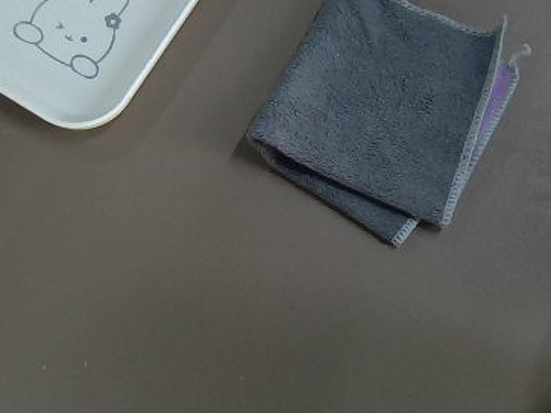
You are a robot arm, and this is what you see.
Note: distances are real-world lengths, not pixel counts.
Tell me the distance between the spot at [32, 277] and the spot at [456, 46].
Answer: Approx. 0.286 meters
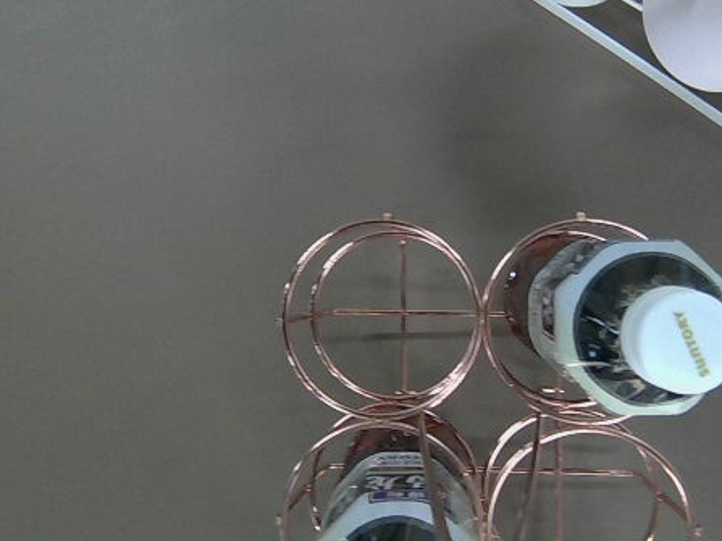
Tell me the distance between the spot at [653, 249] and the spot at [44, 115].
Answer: Approx. 0.405 meters
